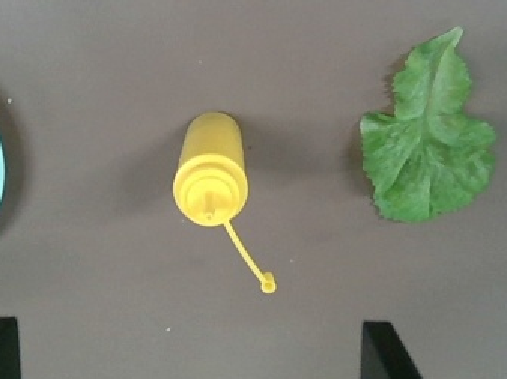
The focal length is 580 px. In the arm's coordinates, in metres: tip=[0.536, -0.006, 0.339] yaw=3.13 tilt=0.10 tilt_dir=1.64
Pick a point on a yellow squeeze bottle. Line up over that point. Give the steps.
Yellow squeeze bottle: at (211, 176)
Where the gripper would land: (213, 108)
Error right in the picture ≈ 0.001 m
Error up in the picture ≈ -0.015 m
Picture right, in the arm's axes = (cos(yaw), sin(yaw)) = (cos(3.13), sin(3.13)) = (-1.000, 0.012)
Picture up, in the arm's axes = (-sin(yaw), cos(yaw)) = (-0.012, -1.000)
Move = error right × picture right + error up × picture up = 0.001 × (-1.000, 0.012) + (-0.015) × (-0.012, -1.000) = (-0.001, 0.015) m
Target = tip + move = (0.536, -0.006) + (-0.001, 0.015) = (0.535, 0.009) m
Length of the move = √((-0.001)² + 0.015²) = 0.015 m
Lined up to begin with (within 0.02 m)? 0.015 < 0.02, so yes
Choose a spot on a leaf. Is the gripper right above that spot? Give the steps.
Leaf: at (429, 158)
Where the gripper would land: (213, 108)
Error right in the picture ≈ 0.186 m
Error up in the picture ≈ -0.045 m
Picture right, in the arm's axes = (cos(yaw), sin(yaw)) = (cos(3.13), sin(3.13)) = (-1.000, 0.012)
Picture up, in the arm's axes = (-sin(yaw), cos(yaw)) = (-0.012, -1.000)
Move = error right × picture right + error up × picture up = 0.186 × (-1.000, 0.012) + (-0.045) × (-0.012, -1.000) = (-0.185, 0.047) m
Target = tip + move = (0.536, -0.006) + (-0.185, 0.047) = (0.351, 0.041) m
Length of the move = √((-0.185)² + 0.047²) = 0.191 m
Lined up (within 0.02 m)? 0.191 ≥ 0.02, so no
